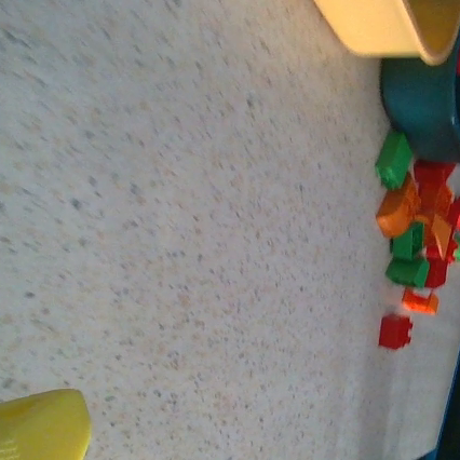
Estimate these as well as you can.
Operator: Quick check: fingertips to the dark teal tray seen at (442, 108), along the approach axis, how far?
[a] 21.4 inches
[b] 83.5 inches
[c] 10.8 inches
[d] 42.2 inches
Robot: [c] 10.8 inches
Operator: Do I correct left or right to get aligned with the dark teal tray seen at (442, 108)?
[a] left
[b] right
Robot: [b] right
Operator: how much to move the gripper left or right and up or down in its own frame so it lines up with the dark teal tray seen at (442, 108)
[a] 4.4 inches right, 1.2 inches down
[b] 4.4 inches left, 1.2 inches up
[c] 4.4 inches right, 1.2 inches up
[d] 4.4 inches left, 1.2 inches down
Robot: [c] 4.4 inches right, 1.2 inches up
